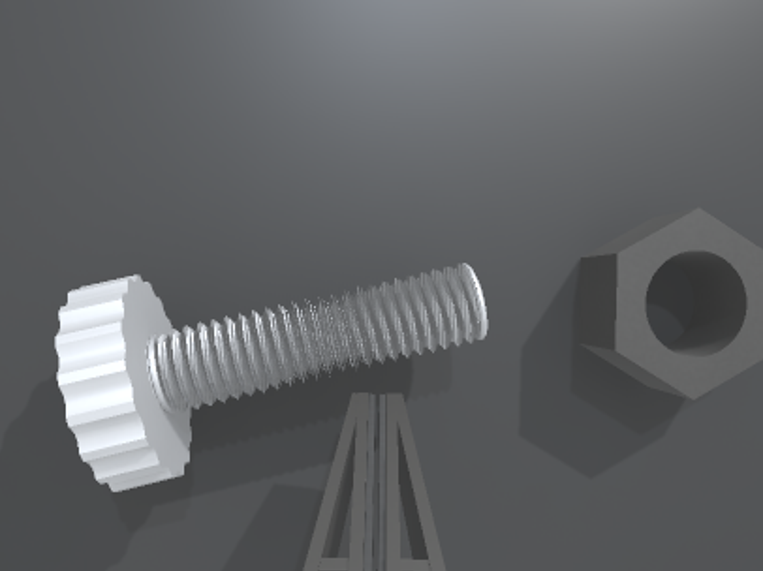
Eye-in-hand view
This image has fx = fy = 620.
> How far must the end effector move forward until its tips are level with the nut at (x=718, y=303)?
(A) 0.9 cm (B) 1.9 cm (C) 0.5 cm
(B)
> How far must the end effector move forward until its tips are level with the point at (x=619, y=186)?
(A) 3.5 cm (B) 1.3 cm (C) 2.1 cm
(A)
> How far must the end effector move forward until its tips are level with the point at (x=320, y=47)?
(A) 4.2 cm (B) 7.2 cm
(A)
> from the fingertips, is the bolt at (x=164, y=374) under 2 cm away
(A) No (B) Yes
(A)
> In the left-right direction, how far is the nut at (x=718, y=303) from the fingers?
(A) left: 5.6 cm (B) right: 5.6 cm
(B)
> Does the direction the gripper faces take it within 2 cm of the point at (x=320, y=47)?
(A) No (B) Yes
(A)
